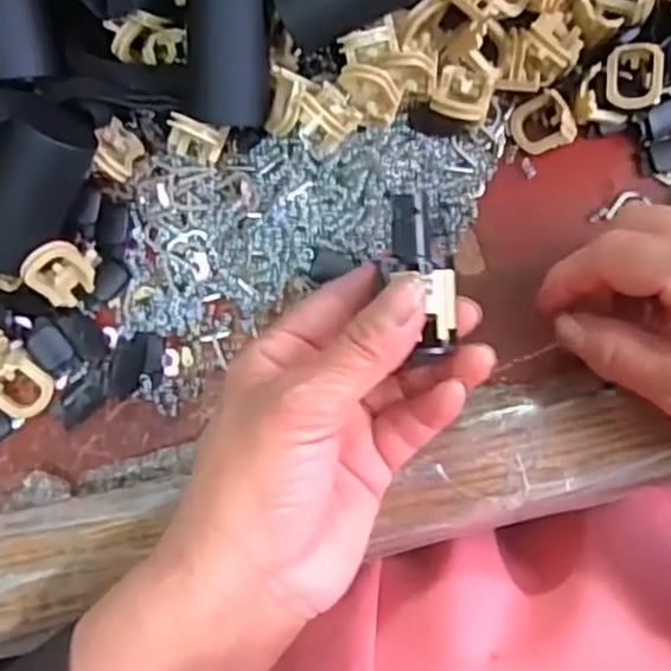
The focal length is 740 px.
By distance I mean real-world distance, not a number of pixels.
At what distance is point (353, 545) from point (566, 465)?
9.1cm

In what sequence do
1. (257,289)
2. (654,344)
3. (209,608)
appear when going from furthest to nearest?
1. (257,289)
2. (654,344)
3. (209,608)

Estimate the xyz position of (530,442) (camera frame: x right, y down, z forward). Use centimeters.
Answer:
(7.5, 4.1, 27.9)

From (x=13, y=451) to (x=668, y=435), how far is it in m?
0.255

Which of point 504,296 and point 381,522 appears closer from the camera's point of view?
point 381,522

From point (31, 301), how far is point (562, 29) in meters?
0.240

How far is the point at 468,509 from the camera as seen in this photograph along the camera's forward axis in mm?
276

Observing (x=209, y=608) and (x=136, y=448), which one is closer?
(x=209, y=608)

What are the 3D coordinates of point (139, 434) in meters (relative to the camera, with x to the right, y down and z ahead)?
(-0.078, 0.040, 0.305)

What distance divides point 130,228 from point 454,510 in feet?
0.564

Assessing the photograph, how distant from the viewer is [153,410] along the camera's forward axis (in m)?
0.305

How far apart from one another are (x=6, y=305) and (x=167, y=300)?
6.4cm

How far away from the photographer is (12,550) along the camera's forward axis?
0.282 metres

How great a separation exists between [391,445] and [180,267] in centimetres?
11.8

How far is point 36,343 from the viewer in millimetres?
304

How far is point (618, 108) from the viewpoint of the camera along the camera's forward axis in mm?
294

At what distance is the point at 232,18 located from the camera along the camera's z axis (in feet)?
0.896

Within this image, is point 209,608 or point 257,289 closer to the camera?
point 209,608

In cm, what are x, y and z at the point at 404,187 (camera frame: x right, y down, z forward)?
(2.8, -5.9, 29.6)

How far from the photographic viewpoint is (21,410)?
0.306 m

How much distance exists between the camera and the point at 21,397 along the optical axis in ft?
1.014

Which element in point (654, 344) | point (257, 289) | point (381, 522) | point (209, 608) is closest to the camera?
point (209, 608)

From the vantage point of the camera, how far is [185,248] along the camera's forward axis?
307 millimetres
